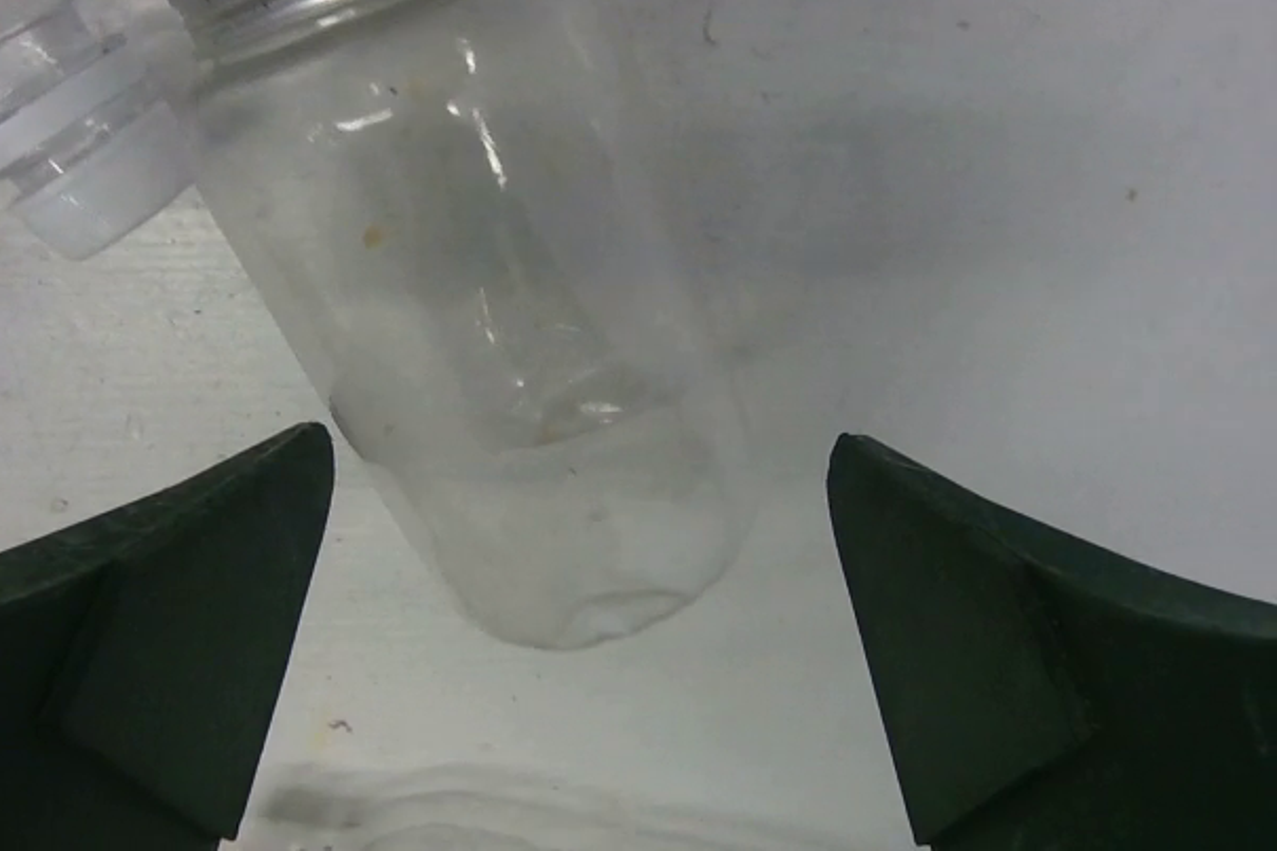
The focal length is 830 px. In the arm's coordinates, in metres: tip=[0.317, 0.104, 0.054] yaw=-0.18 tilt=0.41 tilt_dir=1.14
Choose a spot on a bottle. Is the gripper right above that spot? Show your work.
Bottle: pixel (55, 110)
Where the gripper would land: (561, 325)
Offset right in the picture: about -0.077 m
Offset up in the picture: about 0.059 m
Picture right, in the arm's axes = (cos(yaw), sin(yaw)) = (cos(-0.18), sin(-0.18)) = (0.984, -0.179)
Picture up, in the arm's axes = (-sin(yaw), cos(yaw)) = (0.179, 0.984)
Move = offset right * picture right + offset up * picture up = -0.077 * (0.984, -0.179) + 0.059 * (0.179, 0.984) = (-0.065, 0.072) m
Target = tip + move = (0.317, 0.104) + (-0.065, 0.072) = (0.252, 0.176) m
Distance to move = sqrt((-0.065)^2 + 0.072^2) = 0.097 m
Lined up (within 0.02 m)? 0.097 >= 0.02, so no
